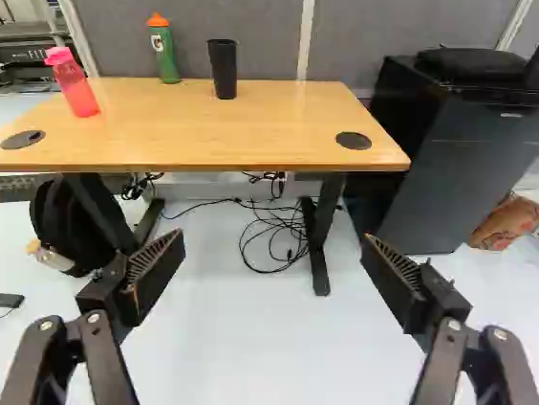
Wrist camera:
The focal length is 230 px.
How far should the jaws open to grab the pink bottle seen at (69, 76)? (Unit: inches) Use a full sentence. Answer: A grasp on the pink bottle seen at (69, 76) requires a jaw opening of about 2.7 inches.
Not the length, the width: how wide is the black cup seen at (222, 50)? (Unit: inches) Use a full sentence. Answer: Measured across, the black cup seen at (222, 50) comes to 3.0 inches.
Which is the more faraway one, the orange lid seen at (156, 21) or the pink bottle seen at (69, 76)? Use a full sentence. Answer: When the orange lid seen at (156, 21) and the pink bottle seen at (69, 76) are compared by camera distance, the farther is the orange lid.
